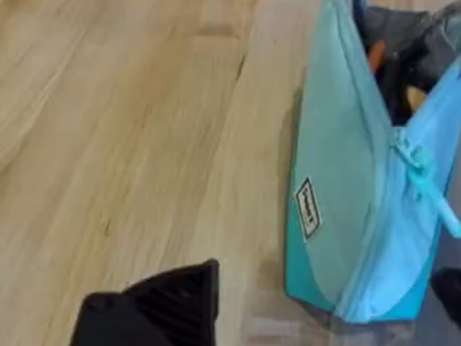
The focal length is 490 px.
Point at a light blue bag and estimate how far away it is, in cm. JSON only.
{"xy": [369, 207], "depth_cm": 22.4}
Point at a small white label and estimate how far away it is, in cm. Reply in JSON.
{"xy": [306, 203], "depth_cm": 27.5}
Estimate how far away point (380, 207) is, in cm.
22.3
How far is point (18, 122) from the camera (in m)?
0.359
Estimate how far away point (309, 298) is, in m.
0.277
